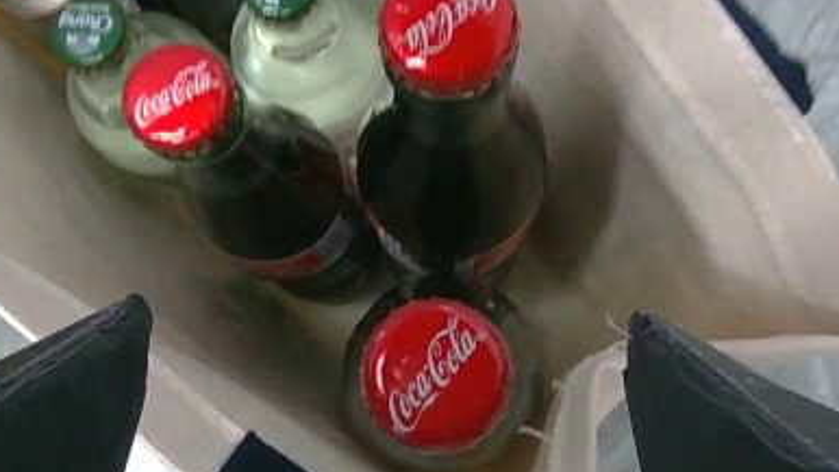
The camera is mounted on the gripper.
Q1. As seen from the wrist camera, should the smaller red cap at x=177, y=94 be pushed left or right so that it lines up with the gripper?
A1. right

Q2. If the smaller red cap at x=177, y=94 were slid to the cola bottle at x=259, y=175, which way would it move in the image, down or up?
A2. down

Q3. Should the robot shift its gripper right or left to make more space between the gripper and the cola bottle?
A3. right

